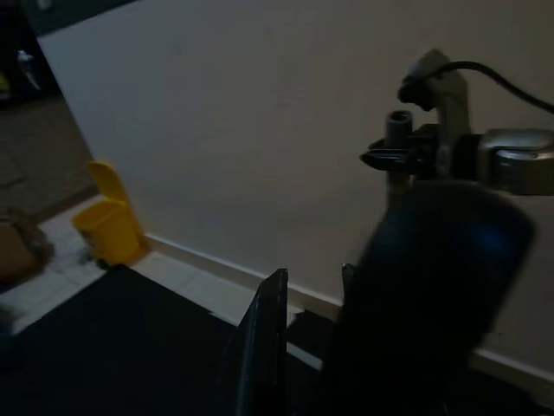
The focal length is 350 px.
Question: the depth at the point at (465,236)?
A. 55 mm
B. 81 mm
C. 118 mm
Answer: C

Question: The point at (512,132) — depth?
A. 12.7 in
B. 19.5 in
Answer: A

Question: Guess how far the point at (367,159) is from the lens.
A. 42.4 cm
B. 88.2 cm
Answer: A

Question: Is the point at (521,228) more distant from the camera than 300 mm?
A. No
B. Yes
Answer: A

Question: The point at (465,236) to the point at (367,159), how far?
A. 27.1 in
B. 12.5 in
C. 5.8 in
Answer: B

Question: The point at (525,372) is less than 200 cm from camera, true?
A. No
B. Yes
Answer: B

